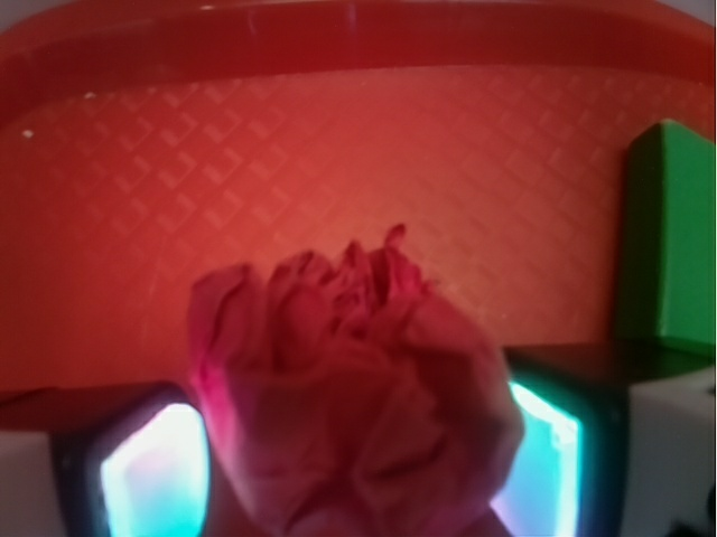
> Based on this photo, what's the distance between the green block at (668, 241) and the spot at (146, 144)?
12.1 cm
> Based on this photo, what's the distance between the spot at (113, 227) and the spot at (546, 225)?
10.3 cm
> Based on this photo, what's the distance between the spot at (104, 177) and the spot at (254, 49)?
4.9 cm
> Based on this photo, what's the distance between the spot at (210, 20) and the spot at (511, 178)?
8.2 cm
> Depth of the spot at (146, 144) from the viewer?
8.9 cm
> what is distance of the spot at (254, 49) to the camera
8.9 cm
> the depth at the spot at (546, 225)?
8.7 cm
